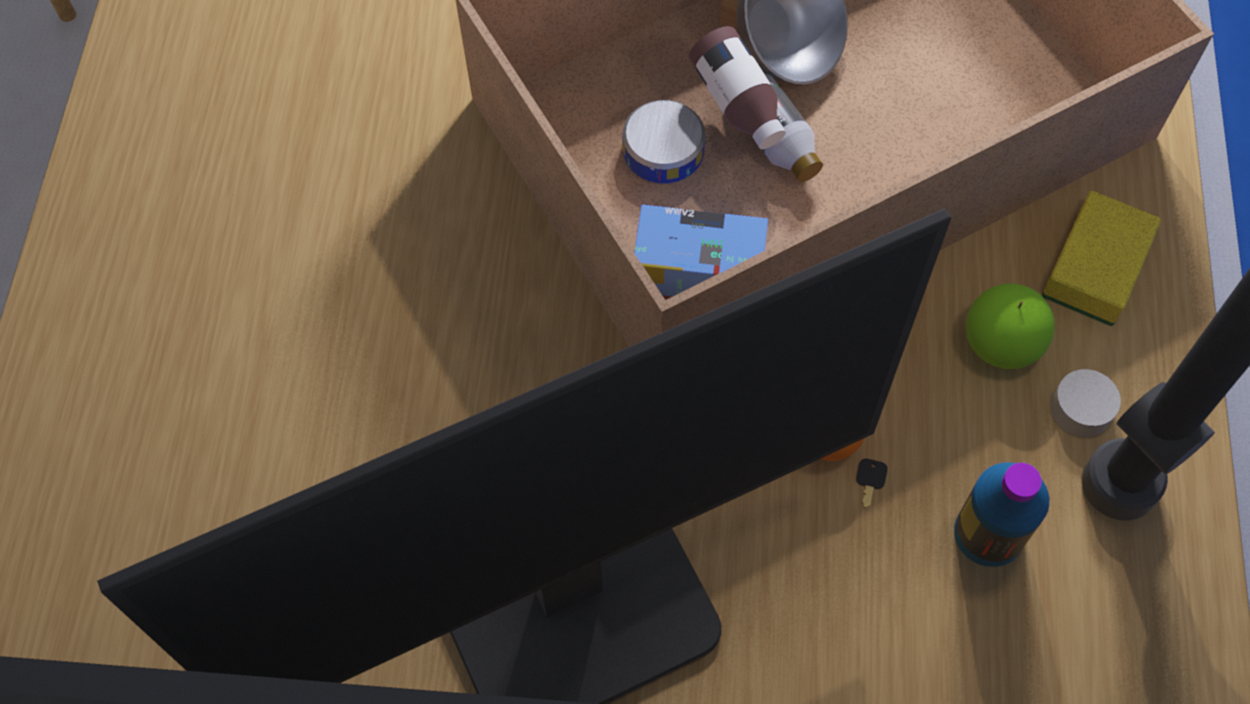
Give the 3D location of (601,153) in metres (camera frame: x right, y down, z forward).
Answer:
(-0.025, -0.207, 1.526)

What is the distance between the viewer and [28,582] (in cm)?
132.7

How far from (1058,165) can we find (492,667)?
2.406ft

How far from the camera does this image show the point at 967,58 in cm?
157.7

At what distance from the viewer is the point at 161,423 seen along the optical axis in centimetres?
139.6

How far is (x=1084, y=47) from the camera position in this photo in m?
1.561

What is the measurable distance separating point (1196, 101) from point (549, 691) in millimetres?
1573

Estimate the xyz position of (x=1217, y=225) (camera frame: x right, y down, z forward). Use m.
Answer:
(0.890, -0.190, 2.203)

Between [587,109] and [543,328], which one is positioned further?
[587,109]

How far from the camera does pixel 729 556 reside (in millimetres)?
1332

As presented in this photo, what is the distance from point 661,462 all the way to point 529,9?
60.0 cm

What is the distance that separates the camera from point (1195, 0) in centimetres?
239.5

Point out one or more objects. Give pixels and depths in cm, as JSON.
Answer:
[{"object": "bottle", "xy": [1001, 514], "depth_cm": 123.8}, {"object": "box", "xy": [694, 245], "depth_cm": 139.1}]

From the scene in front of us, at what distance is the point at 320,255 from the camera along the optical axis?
147.8 cm

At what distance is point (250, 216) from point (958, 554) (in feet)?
2.546

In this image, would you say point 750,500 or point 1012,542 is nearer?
point 1012,542

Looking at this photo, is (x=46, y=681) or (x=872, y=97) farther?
(x=872, y=97)

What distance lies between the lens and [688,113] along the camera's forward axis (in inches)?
59.25
